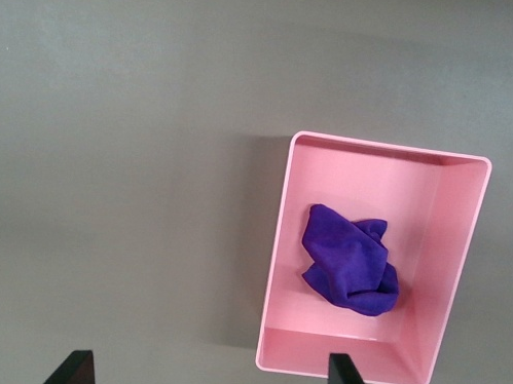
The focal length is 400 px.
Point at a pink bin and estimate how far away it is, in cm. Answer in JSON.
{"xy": [428, 192], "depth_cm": 57.5}
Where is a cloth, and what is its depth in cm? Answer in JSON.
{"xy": [350, 272], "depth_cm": 56.4}
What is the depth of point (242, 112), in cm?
55.5
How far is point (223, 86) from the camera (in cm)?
54.6
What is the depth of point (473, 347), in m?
0.638
